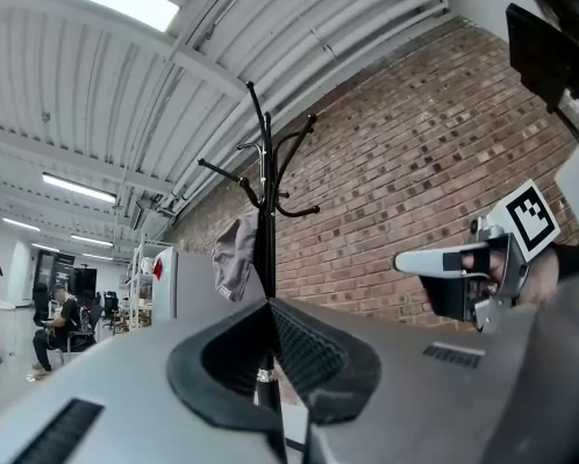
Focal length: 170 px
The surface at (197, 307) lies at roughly 112.6 cm from the camera.
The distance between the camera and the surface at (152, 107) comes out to 122.0 cm.
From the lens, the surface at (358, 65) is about 101.6 cm away.
